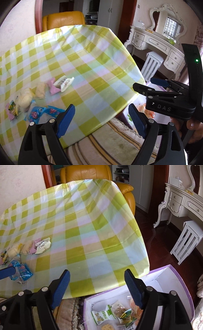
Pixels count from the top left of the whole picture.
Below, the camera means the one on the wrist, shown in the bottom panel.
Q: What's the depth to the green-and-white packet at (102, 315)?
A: 0.222 meters
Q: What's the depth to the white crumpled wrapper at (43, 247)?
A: 0.243 meters
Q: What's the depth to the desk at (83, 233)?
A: 0.315 meters
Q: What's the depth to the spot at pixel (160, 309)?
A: 0.229 meters
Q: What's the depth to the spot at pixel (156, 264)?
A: 0.872 meters
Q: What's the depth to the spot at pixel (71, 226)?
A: 0.348 meters
